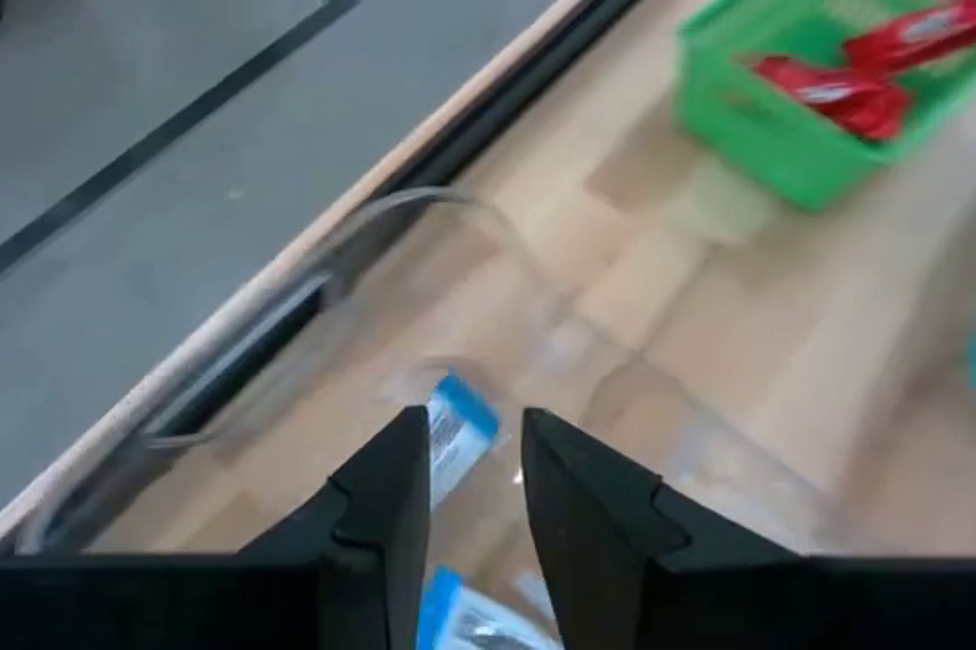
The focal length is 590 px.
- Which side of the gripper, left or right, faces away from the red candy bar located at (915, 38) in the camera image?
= left
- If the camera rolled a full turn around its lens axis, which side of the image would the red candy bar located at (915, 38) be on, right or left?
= right
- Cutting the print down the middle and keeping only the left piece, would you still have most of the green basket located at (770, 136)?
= no
